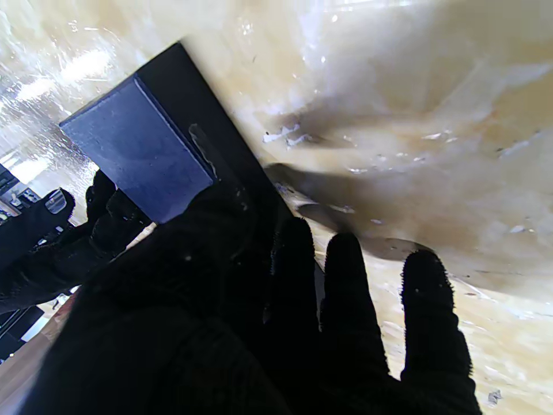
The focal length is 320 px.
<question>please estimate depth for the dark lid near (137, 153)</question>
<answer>The camera is 15.9cm from the dark lid near (137, 153).</answer>
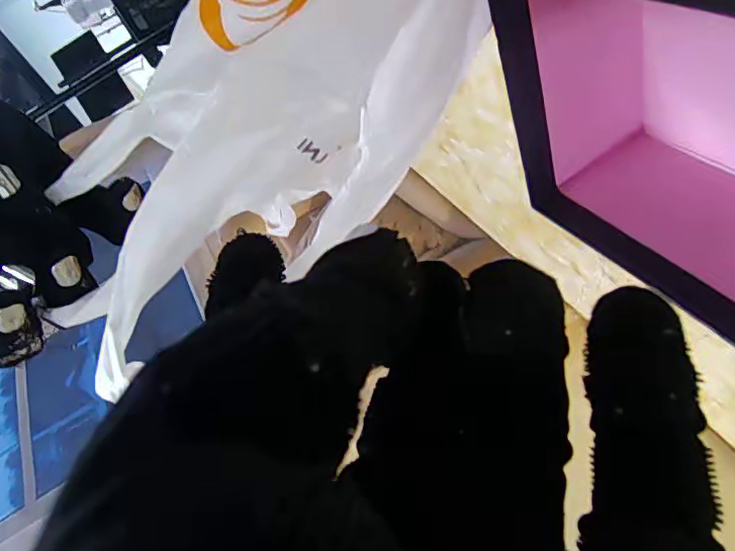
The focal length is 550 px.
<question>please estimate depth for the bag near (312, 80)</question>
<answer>The camera is 22.3cm from the bag near (312, 80).</answer>
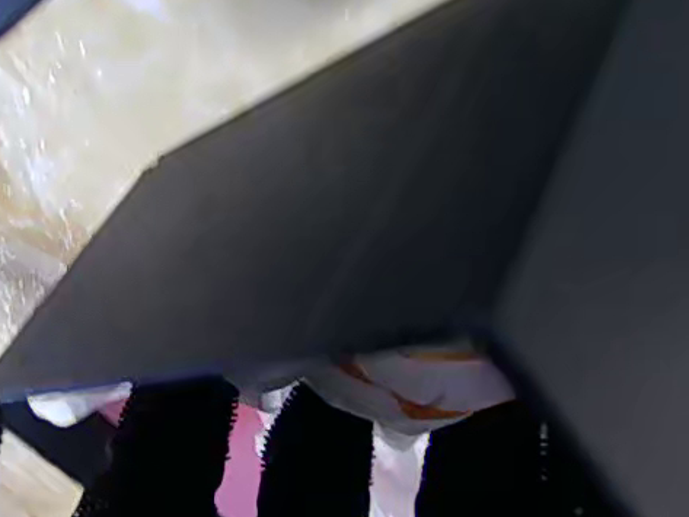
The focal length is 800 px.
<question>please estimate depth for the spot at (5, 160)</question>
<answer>The camera is 22.9cm from the spot at (5, 160).</answer>
